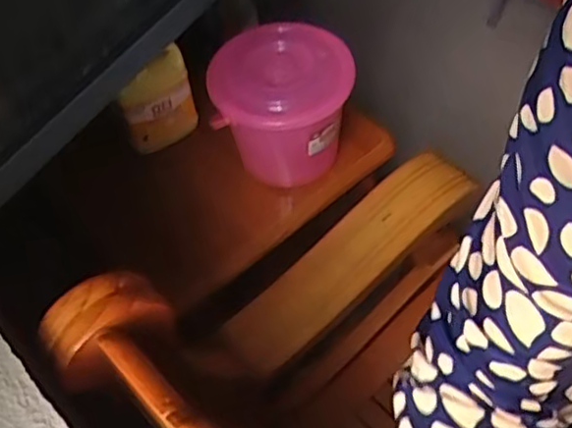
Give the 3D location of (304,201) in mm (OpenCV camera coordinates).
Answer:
(34, -23, 1299)

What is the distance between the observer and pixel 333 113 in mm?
1188

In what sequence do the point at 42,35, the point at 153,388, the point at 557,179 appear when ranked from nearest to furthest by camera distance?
the point at 557,179, the point at 153,388, the point at 42,35

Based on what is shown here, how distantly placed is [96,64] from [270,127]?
49.0 cm

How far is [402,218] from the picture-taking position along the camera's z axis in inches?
46.22

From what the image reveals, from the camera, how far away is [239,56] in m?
1.156

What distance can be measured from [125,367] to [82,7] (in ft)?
1.276

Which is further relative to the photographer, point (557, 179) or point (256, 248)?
point (256, 248)

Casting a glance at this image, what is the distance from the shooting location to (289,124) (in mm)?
1150

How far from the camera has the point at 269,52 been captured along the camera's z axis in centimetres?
116.1

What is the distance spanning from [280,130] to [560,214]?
0.900 m

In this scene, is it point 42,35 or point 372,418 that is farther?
point 372,418

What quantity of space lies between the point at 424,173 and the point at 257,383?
1.545 ft

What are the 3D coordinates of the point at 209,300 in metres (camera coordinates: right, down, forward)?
(-0.133, 0.152, 1.196)

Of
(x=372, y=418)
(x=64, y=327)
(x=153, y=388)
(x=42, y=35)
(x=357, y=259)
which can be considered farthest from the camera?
(x=372, y=418)

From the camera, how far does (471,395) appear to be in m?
0.327

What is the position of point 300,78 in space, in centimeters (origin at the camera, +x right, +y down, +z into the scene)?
(2.4, -23.1, 115.8)

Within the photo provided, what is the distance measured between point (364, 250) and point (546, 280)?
2.858ft

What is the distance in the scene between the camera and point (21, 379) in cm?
60.4

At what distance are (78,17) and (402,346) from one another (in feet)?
2.946

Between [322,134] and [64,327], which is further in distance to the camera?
[322,134]

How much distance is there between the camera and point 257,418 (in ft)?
3.799

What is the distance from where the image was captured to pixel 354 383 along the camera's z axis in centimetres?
129.6
